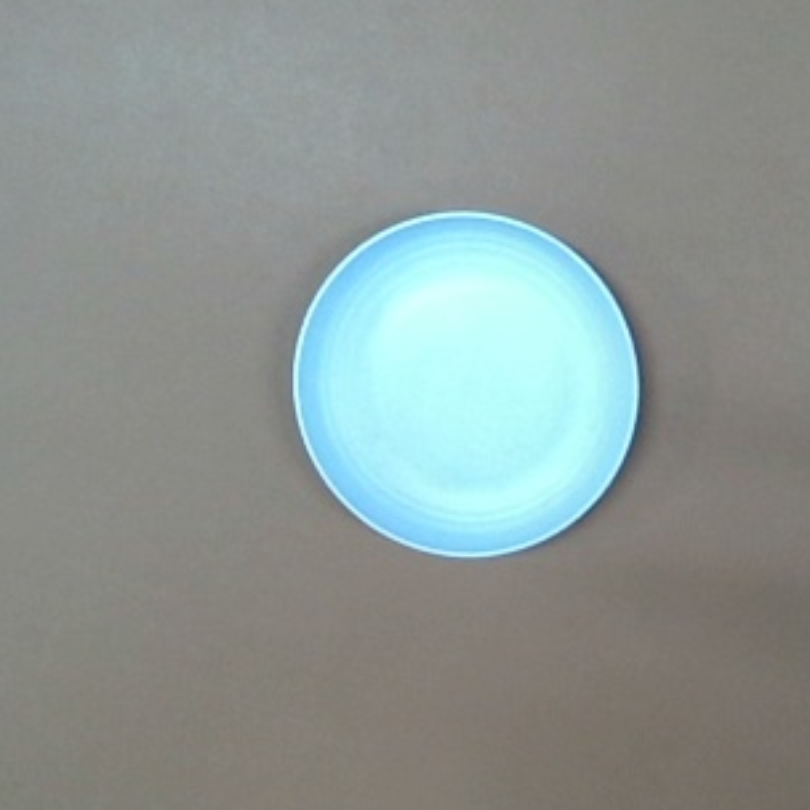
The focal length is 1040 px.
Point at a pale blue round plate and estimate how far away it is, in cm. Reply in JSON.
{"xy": [464, 382], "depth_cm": 61.4}
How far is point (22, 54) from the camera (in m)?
0.58
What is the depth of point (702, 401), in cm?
61.6
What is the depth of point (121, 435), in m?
0.63
